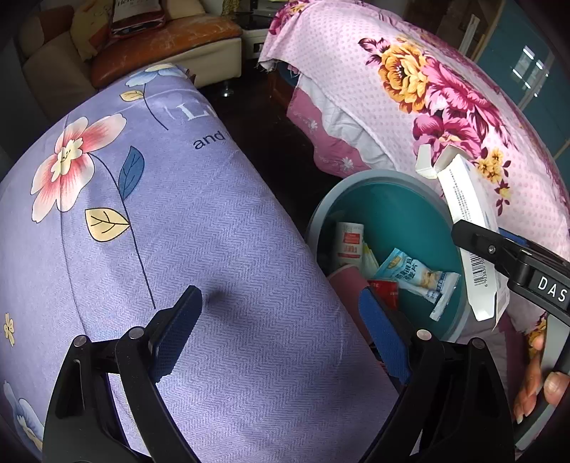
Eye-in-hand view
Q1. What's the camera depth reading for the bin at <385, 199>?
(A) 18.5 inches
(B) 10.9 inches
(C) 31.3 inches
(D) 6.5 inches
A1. (B)

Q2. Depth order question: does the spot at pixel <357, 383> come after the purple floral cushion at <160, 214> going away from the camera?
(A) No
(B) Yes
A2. (A)

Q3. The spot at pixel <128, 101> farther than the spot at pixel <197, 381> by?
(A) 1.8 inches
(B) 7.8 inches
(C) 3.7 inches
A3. (C)

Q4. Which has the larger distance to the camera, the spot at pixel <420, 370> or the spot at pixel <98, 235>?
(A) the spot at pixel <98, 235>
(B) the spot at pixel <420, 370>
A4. (A)

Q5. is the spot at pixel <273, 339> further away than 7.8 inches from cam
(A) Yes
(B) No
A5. (B)

